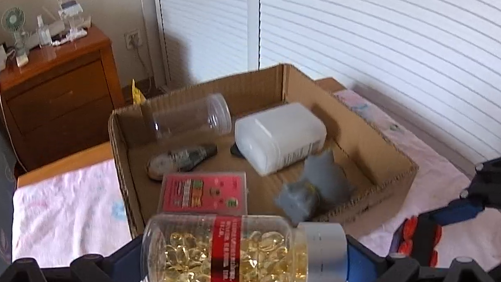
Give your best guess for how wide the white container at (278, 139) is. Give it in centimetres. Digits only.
6.6

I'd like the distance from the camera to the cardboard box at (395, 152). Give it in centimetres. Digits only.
27.7

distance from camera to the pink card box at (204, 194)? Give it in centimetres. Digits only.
30.3

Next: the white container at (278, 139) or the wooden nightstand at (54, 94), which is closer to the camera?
white container

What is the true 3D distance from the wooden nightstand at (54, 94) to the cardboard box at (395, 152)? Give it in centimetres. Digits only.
103.7

